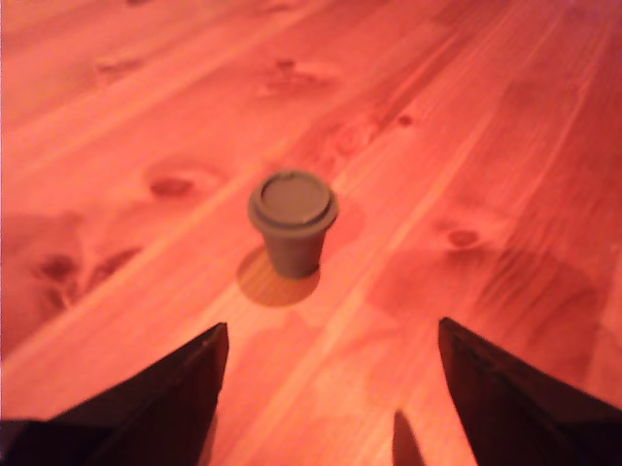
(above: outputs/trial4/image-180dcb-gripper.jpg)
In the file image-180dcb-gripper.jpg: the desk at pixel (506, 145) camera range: 264 mm
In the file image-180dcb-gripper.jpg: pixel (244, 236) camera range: 213 mm
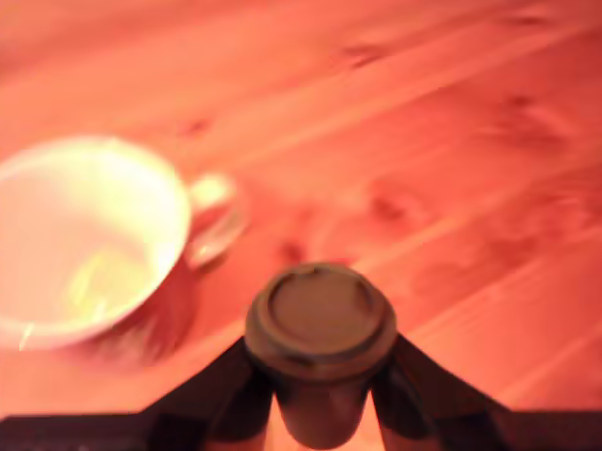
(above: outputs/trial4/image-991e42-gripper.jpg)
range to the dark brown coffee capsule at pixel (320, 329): 96 mm
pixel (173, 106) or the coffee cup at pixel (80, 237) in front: The coffee cup at pixel (80, 237)
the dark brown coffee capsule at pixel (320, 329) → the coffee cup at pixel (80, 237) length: 160 mm
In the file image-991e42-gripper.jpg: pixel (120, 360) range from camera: 175 mm
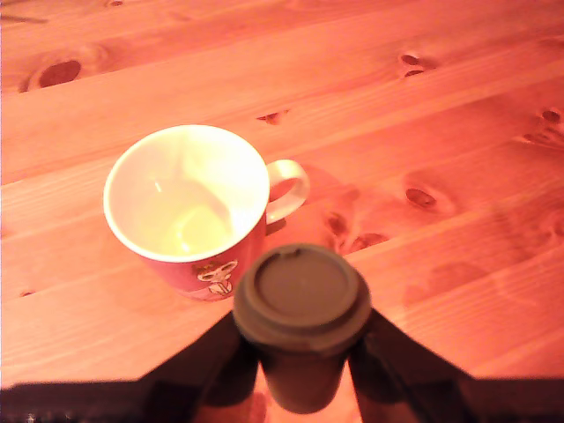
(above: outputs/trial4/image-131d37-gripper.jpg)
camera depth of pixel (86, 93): 342 mm
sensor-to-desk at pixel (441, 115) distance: 338 mm
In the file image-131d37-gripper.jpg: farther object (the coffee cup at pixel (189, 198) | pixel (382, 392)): The coffee cup at pixel (189, 198)
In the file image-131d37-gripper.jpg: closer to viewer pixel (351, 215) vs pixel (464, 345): Pixel (464, 345)
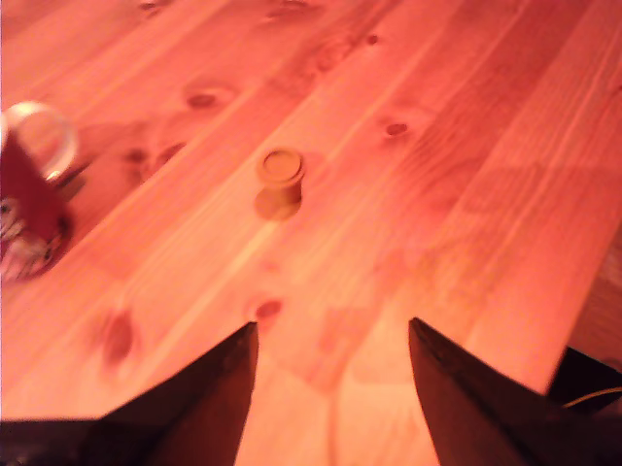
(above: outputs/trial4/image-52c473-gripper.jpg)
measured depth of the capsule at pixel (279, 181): 262 mm
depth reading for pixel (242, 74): 357 mm
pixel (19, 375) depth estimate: 242 mm
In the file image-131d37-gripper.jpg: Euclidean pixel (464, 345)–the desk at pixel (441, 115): 189 mm
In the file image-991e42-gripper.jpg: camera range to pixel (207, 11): 361 mm
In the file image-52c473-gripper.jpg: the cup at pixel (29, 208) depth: 244 mm
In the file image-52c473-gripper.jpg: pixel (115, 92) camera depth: 357 mm
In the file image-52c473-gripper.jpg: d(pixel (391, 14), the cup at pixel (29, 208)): 317 mm
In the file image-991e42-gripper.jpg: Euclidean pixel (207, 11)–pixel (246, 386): 347 mm
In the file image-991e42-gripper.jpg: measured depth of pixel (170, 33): 343 mm
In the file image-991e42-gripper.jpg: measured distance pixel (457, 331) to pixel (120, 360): 166 mm
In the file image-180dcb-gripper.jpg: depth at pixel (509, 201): 231 mm
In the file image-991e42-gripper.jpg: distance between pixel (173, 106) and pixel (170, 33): 79 mm
